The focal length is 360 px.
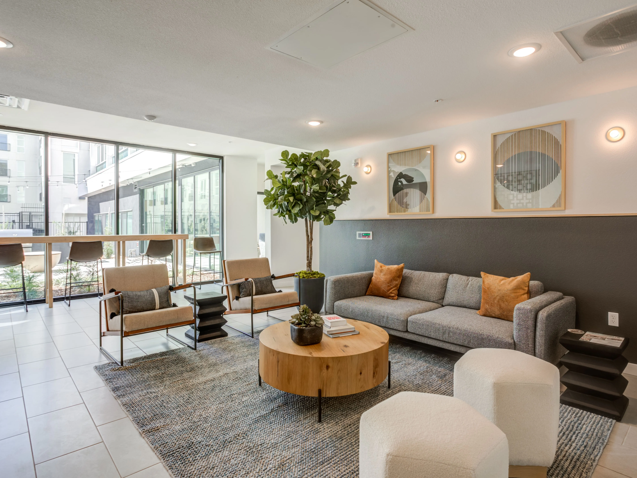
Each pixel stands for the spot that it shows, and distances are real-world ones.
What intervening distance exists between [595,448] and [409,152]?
357 cm

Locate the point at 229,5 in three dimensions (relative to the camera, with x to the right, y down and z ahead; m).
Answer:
(-0.48, -1.27, 1.97)

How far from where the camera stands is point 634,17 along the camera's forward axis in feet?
6.71

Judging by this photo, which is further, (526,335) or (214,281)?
(214,281)

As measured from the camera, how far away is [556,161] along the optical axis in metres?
3.44

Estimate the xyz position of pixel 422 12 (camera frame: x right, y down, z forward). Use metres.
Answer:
(0.59, -1.27, 2.01)

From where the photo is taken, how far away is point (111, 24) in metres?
2.15

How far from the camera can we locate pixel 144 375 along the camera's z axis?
10.0 ft

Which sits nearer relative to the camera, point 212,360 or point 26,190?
point 212,360

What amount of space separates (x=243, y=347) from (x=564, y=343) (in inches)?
113

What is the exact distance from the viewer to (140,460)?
1.96m

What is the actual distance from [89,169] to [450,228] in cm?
596

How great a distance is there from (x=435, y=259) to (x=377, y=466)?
132 inches

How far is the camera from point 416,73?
2817 millimetres

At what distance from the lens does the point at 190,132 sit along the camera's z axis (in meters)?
5.91

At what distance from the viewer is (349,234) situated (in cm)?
555

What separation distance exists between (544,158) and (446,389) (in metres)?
2.45

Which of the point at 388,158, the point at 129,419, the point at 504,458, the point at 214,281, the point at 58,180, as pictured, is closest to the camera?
the point at 504,458

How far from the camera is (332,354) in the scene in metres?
2.44

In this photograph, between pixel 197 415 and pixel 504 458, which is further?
pixel 197 415

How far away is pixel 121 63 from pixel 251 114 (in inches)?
55.7

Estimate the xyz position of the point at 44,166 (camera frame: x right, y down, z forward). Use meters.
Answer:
(-4.34, -1.14, 5.76)

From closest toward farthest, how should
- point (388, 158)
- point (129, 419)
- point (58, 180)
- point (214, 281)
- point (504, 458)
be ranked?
point (504, 458), point (129, 419), point (388, 158), point (58, 180), point (214, 281)
